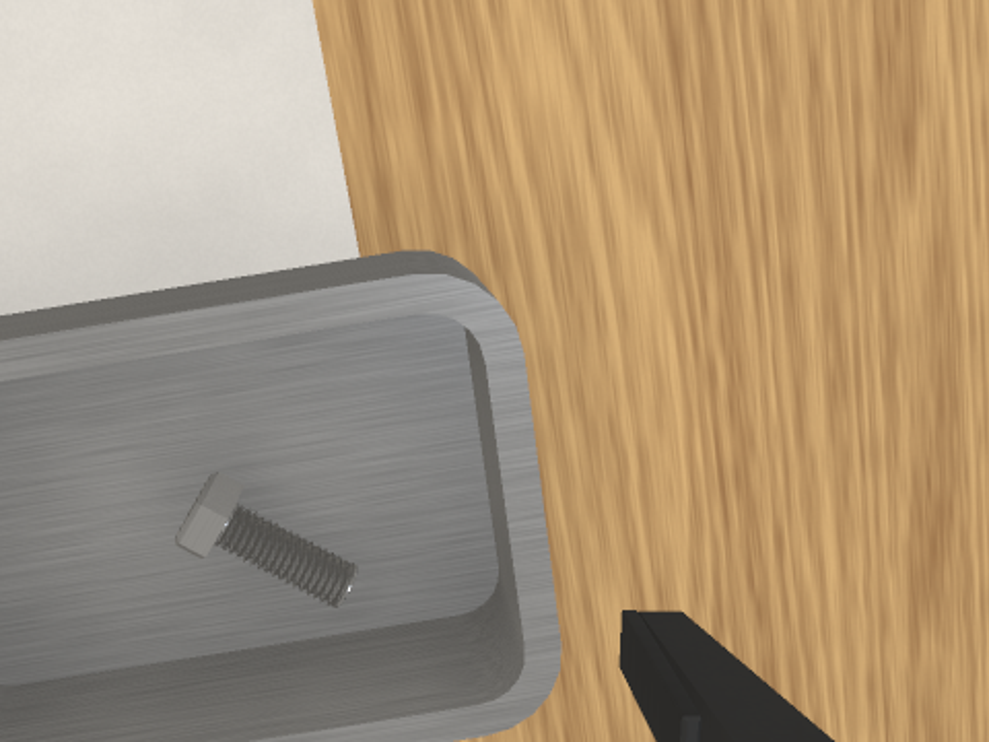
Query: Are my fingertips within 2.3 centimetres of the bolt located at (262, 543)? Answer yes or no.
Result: no
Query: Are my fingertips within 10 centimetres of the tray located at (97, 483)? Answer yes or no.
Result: yes
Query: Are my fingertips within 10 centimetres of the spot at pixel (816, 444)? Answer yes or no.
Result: no
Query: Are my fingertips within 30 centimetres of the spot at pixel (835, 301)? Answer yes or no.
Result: yes
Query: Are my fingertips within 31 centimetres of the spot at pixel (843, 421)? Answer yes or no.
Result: yes
